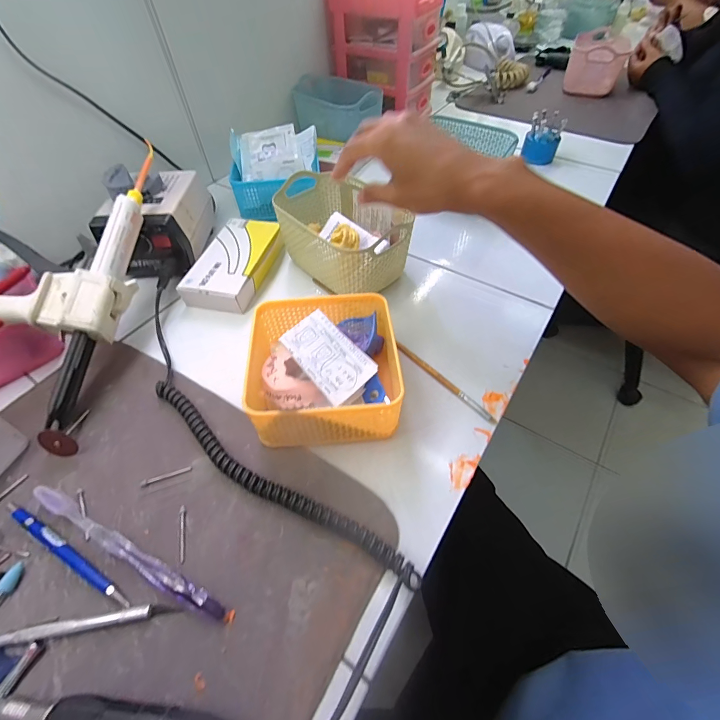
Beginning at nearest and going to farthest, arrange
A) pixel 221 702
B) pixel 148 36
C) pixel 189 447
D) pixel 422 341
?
1. pixel 221 702
2. pixel 189 447
3. pixel 422 341
4. pixel 148 36

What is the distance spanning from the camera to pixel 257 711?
0.22 meters

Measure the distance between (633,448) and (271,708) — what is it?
1.21 metres

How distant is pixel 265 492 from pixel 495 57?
118.2 cm

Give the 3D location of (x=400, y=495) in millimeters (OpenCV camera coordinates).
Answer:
(35, 118, 311)

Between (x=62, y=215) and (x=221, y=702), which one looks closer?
(x=221, y=702)

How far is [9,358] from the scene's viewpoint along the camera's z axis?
0.37m

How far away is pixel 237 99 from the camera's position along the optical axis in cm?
69.6

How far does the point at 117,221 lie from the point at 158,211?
7.2 centimetres

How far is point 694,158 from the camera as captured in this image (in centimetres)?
88.3

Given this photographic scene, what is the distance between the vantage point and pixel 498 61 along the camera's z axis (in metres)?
0.94

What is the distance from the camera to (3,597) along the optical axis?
0.848ft

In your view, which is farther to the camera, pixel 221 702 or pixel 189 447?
pixel 189 447

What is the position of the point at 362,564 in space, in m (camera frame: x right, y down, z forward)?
(0.002, 0.154, 0.270)

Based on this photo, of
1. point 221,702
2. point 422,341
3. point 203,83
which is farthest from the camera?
point 203,83

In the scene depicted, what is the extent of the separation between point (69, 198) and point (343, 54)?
0.56 meters

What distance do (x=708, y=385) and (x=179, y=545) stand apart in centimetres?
43.1

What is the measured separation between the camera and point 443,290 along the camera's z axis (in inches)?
17.59

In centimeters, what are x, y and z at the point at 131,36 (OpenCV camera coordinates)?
(-31.9, -45.2, 49.9)

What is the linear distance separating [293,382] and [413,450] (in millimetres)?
125

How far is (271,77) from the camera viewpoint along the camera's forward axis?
27.60 inches

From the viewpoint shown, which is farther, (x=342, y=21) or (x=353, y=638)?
(x=342, y=21)

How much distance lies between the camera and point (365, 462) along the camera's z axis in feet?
1.05
